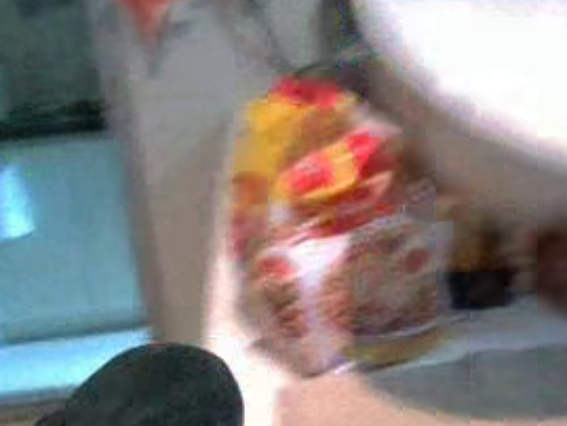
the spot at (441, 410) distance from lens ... 37.9 centimetres
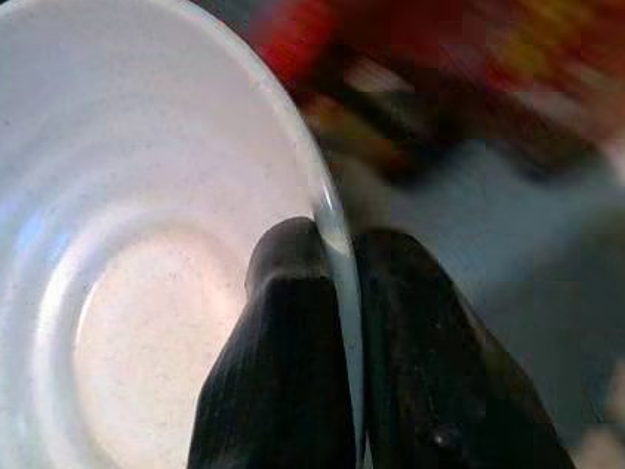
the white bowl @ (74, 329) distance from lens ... 16.1 centimetres
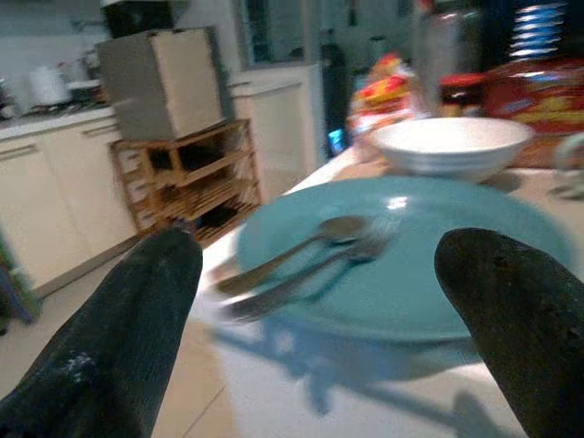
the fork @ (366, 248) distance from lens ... 28.7 centimetres
